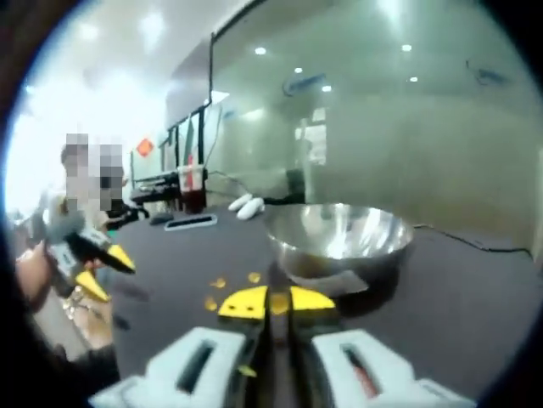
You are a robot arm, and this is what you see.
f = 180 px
Query: What's the straight distance from the phone at pixel (188, 223) over to the stainless steel bowl at pixel (335, 235)? Tell me briefly.
Result: 42.4 cm or so.
Query: From the camera, how far is the spot at (243, 253)? Tell me briefly.
Result: Estimated at 33.4 cm.
Query: From this vantage point, how far off is the red drink cup at pixel (188, 178)? Answer in a sentence.
Result: It's about 59.3 cm away.
Query: Between the phone at pixel (188, 223) and the spot at (151, 252), what's closest to the camera? Tell me briefly.
Result: Closer: the spot at (151, 252)
Query: How far does the camera sit from the spot at (299, 193)? Tell me briefly.
Result: 80.6 cm from the camera.
Query: Is it the spot at (267, 185) or the stainless steel bowl at pixel (335, 235) that's farther from the camera? Answer in a sentence.
Result: The spot at (267, 185) is further.
Query: Give me the depth of the spot at (384, 104). Tell me briefly.
Result: 44.1 cm, roughly.
Query: Work out how far the spot at (214, 267) is from the camera's viewpoint. Tell me briefly.
Result: 28.2 cm from the camera.
